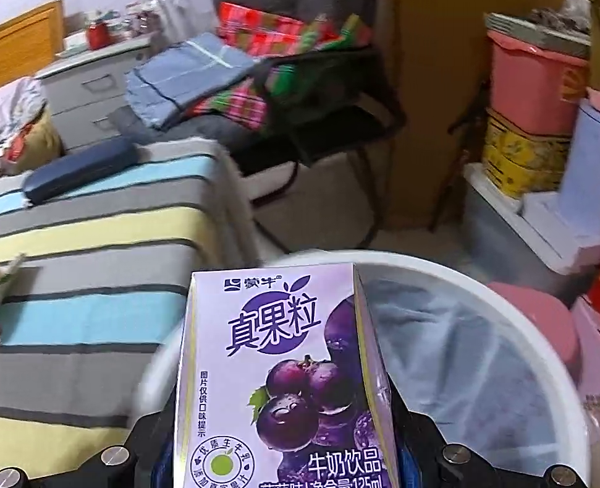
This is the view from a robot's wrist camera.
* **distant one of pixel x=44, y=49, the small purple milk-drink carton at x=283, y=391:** pixel x=44, y=49
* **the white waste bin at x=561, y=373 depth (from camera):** 17.2 cm
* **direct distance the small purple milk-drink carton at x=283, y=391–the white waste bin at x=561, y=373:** 18.4 cm
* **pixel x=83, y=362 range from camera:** 20.0 cm
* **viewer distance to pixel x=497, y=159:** 83.9 cm
